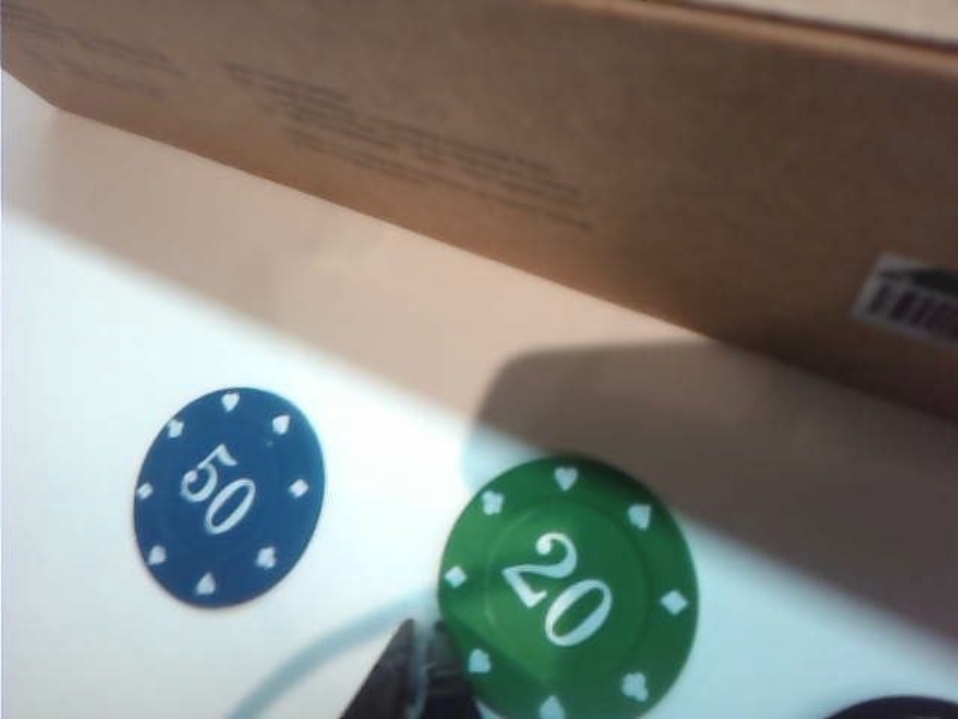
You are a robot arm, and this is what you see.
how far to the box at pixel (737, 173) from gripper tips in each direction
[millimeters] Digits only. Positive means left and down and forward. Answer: (-31, -64, -2)
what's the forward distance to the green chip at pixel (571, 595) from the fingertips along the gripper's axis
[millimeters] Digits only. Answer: 6
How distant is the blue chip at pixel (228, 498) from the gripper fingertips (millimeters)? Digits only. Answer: 47
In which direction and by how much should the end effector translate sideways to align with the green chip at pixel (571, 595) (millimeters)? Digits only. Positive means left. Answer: -21
